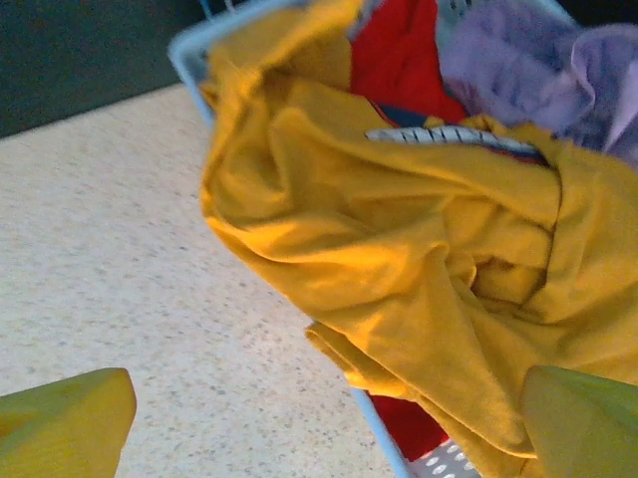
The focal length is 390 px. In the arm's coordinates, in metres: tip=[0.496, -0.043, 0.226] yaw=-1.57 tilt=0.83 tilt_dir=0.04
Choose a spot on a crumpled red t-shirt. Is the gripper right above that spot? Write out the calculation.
Crumpled red t-shirt: at (393, 60)
Spot straight below the gripper: (338, 392)
Gap right in the picture ~ 0.052 m
Gap up in the picture ~ 0.257 m
Picture right, in the arm's axes = (cos(yaw), sin(yaw)) = (cos(-1.57), sin(-1.57)) = (0.001, -1.000)
Picture up, in the arm's axes = (-sin(yaw), cos(yaw)) = (1.000, 0.001)
Move = gap right * picture right + gap up * picture up = 0.052 * (0.001, -1.000) + 0.257 * (1.000, 0.001) = (0.257, -0.052) m
New position = tip + move = (0.496, -0.043) + (0.257, -0.052) = (0.753, -0.095) m
Length of the move = sqrt(0.257**2 + (-0.052)**2) = 0.262 m
Lined up (within 0.02 m)? 0.262 >= 0.02, so no
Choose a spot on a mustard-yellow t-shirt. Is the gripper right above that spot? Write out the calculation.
Mustard-yellow t-shirt: at (399, 229)
Spot straight below the gripper: (338, 392)
Gap right in the picture ~ 0.034 m
Gap up in the picture ~ 0.077 m
Picture right, in the arm's axes = (cos(yaw), sin(yaw)) = (cos(-1.57), sin(-1.57)) = (0.001, -1.000)
Picture up, in the arm's axes = (-sin(yaw), cos(yaw)) = (1.000, 0.001)
Move = gap right * picture right + gap up * picture up = 0.034 * (0.001, -1.000) + 0.077 * (1.000, 0.001) = (0.077, -0.034) m
New position = tip + move = (0.496, -0.043) + (0.077, -0.034) = (0.573, -0.077) m
Length of the move = sqrt(0.077**2 + (-0.034)**2) = 0.084 m
Lined up (within 0.02 m)? 0.084 >= 0.02, so no
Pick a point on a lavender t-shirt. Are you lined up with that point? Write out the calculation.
Lavender t-shirt: at (538, 65)
Spot straight below the gripper: (338, 392)
Gap right in the picture ~ 0.149 m
Gap up in the picture ~ 0.217 m
Picture right, in the arm's axes = (cos(yaw), sin(yaw)) = (cos(-1.57), sin(-1.57)) = (0.001, -1.000)
Picture up, in the arm's axes = (-sin(yaw), cos(yaw)) = (1.000, 0.001)
Move = gap right * picture right + gap up * picture up = 0.149 * (0.001, -1.000) + 0.217 * (1.000, 0.001) = (0.217, -0.149) m
New position = tip + move = (0.496, -0.043) + (0.217, -0.149) = (0.713, -0.192) m
Length of the move = sqrt(0.217**2 + (-0.149)**2) = 0.263 m
Lined up (within 0.02 m)? 0.263 >= 0.02, so no
